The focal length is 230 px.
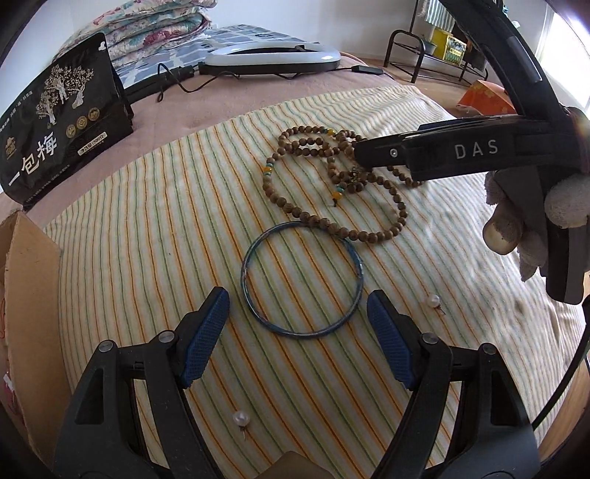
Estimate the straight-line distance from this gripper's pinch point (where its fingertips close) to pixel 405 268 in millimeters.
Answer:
72

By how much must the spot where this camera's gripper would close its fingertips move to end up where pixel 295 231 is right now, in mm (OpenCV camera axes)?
(0, -36, 12)

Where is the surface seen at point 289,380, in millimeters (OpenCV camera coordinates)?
(-3, 75, 98)

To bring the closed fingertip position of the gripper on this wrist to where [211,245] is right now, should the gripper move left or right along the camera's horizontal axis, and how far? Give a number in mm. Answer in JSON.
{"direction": "left", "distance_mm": 52}

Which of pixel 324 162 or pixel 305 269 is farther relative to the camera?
pixel 324 162

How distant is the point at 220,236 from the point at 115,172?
0.145 m

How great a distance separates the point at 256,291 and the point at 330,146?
0.416 ft

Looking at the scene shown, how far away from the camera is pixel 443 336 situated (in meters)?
0.110

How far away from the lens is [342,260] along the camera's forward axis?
134mm

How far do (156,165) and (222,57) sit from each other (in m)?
0.239

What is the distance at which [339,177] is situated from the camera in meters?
0.164

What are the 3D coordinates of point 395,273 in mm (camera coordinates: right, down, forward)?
(62, 26, 132)

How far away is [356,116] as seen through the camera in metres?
0.219

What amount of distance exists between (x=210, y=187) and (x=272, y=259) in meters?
0.075

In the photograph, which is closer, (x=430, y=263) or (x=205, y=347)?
(x=205, y=347)

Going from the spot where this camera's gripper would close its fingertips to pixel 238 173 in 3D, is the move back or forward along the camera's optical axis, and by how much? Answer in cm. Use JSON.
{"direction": "forward", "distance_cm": 3.5}

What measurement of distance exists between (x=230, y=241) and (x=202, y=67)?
1.156ft

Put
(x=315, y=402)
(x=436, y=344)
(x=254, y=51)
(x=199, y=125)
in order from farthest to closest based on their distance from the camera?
(x=254, y=51) > (x=199, y=125) > (x=315, y=402) > (x=436, y=344)

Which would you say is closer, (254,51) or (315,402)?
(315,402)

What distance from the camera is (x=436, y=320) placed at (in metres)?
0.116

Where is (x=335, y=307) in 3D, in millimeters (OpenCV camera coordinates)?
(22, 41, 119)

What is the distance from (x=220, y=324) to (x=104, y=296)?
9.4 centimetres

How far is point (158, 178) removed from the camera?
0.162 metres

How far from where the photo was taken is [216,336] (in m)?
0.091

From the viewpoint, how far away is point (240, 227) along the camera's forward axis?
14.2 cm

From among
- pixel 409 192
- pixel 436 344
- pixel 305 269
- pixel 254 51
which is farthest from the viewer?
pixel 254 51

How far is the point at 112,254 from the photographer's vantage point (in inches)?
4.90
